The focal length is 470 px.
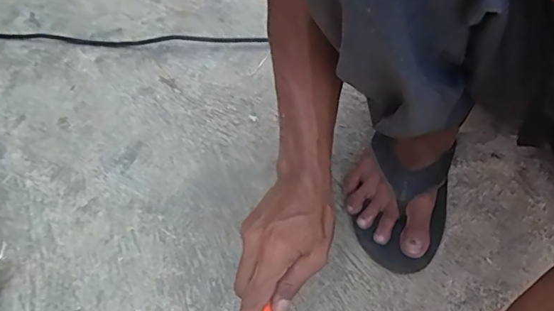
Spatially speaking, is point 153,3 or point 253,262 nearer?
point 253,262

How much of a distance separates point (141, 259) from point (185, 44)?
1.055ft

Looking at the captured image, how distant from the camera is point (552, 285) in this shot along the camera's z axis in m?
0.293

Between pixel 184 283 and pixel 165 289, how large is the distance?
22 mm

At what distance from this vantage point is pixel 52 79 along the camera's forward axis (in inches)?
27.98

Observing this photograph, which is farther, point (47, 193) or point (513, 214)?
point (47, 193)

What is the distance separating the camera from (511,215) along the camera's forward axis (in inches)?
21.20

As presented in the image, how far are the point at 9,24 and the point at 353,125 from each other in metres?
0.525

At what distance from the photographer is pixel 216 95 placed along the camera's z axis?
26.47 inches

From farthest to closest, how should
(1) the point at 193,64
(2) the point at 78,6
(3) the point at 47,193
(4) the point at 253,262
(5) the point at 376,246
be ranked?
(2) the point at 78,6, (1) the point at 193,64, (3) the point at 47,193, (5) the point at 376,246, (4) the point at 253,262

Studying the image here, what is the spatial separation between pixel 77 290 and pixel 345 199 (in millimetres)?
322

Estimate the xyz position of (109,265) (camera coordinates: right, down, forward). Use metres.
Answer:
(-0.191, 0.130, 0.571)

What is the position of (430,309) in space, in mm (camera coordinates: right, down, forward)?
(170, 170, 495)

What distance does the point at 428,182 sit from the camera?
0.520 m

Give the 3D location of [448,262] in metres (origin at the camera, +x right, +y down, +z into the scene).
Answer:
(0.200, 0.124, 0.520)

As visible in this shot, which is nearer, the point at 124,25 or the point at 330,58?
the point at 330,58

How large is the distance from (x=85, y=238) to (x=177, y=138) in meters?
0.165

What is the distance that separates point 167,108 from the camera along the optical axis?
2.201ft

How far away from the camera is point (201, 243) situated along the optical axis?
569mm

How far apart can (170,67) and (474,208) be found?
0.458m

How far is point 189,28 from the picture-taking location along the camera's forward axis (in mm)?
736

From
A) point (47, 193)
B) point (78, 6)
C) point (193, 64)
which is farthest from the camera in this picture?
point (78, 6)

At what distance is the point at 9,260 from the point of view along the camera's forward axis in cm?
58.0
